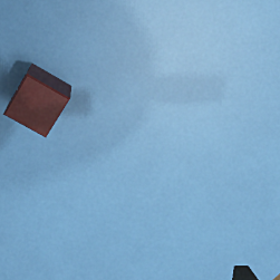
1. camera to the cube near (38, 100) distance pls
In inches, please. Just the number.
11.5
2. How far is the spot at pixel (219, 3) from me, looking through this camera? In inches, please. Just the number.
12.4
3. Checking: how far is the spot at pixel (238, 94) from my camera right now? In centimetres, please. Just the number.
34.2
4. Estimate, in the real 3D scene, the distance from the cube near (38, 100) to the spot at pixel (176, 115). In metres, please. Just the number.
0.108
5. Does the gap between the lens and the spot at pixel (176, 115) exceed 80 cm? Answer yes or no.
no
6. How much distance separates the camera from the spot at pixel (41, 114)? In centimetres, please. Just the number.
29.6
